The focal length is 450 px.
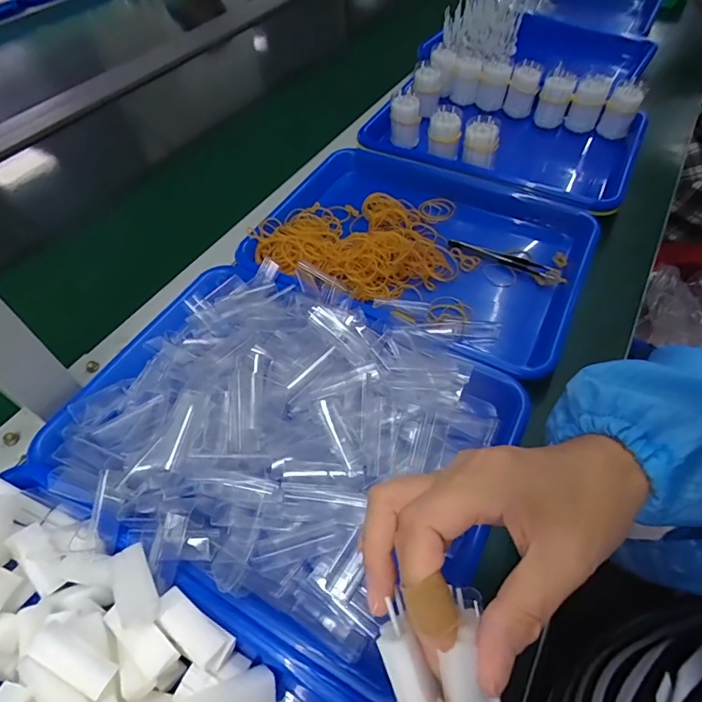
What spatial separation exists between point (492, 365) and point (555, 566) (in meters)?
0.21

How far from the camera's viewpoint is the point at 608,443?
23.4cm

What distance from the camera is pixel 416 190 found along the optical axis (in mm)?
568

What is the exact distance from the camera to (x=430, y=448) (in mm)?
335

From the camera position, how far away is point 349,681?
259mm

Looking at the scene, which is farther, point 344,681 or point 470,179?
point 470,179

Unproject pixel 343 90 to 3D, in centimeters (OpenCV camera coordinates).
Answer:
(-2.0, -65.2, 114.0)

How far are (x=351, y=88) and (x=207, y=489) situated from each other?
1.10 metres

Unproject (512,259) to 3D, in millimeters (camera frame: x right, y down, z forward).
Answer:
(171, -97, 481)

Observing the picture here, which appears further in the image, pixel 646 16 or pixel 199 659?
pixel 646 16

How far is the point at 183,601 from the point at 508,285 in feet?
1.29

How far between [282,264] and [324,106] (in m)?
0.96

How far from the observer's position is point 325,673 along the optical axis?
26.3 cm

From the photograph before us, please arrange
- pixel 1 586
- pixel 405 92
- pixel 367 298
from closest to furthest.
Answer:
pixel 1 586, pixel 367 298, pixel 405 92

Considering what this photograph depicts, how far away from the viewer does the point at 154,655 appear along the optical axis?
254mm

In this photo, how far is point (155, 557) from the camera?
0.932 feet

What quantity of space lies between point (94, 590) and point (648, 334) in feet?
3.27

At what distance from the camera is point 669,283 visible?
36.79 inches

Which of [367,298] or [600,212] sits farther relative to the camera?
[600,212]

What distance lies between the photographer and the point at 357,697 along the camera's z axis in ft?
0.83

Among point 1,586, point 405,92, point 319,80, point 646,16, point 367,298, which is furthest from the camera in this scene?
point 319,80

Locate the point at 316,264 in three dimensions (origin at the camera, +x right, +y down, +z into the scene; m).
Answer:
(-0.035, -0.090, 0.468)

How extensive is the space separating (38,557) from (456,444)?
290mm
